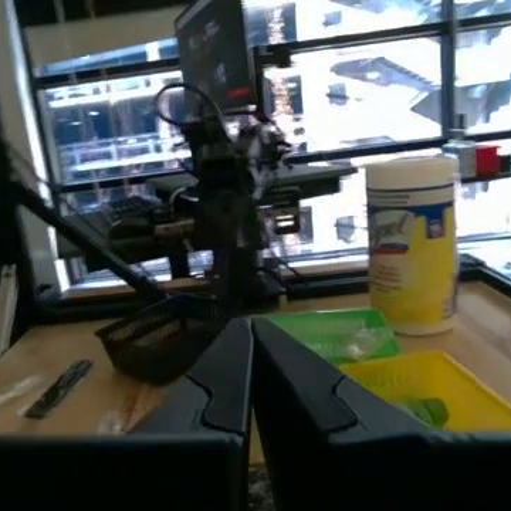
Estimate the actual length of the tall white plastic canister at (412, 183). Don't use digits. two hundred ten millimetres
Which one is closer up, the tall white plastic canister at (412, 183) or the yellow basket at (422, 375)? the yellow basket
